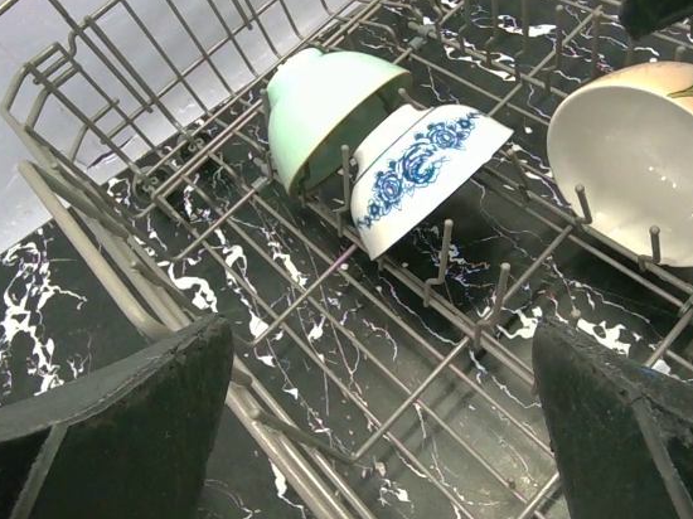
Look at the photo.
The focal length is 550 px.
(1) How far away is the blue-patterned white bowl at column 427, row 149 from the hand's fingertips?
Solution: 0.166 meters.
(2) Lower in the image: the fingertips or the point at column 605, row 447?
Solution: The point at column 605, row 447.
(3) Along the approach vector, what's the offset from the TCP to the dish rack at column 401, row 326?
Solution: 0.131 meters.
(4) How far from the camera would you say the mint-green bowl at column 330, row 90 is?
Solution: 0.342 meters.
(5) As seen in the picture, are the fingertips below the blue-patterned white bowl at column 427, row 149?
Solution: Yes.
